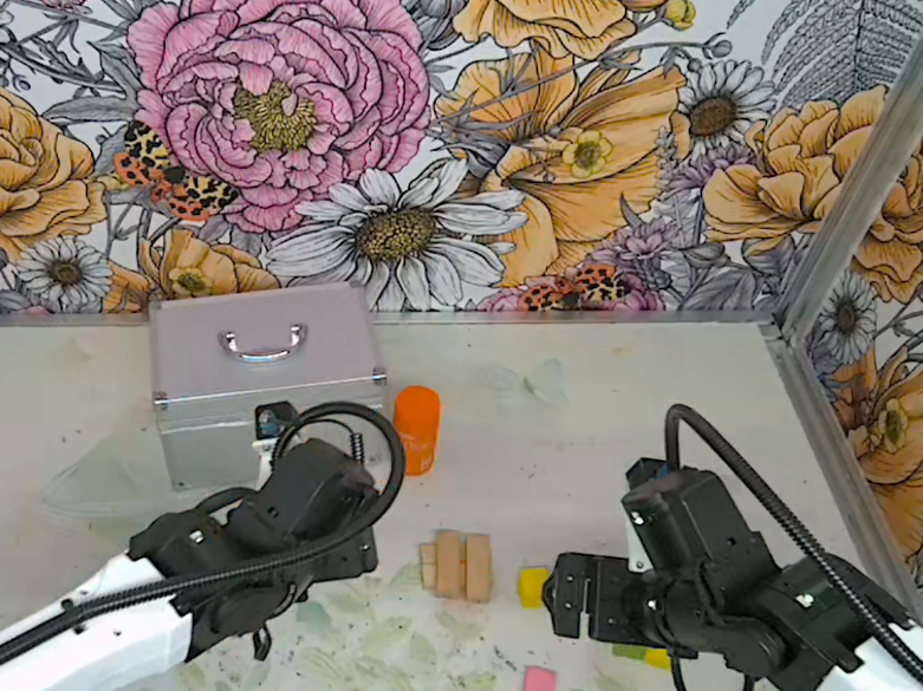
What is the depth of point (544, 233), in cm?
116.6
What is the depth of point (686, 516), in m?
0.587
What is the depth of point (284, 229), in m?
1.163
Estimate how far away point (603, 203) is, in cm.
112.6
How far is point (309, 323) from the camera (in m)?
0.998
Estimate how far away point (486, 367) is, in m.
1.200
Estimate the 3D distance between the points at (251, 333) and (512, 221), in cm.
39.1
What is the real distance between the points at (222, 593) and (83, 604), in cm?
8.1
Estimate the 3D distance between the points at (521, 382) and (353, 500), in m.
0.620
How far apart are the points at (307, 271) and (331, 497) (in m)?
0.661
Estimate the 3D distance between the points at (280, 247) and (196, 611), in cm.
73.6
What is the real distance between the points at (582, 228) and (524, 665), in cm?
56.8
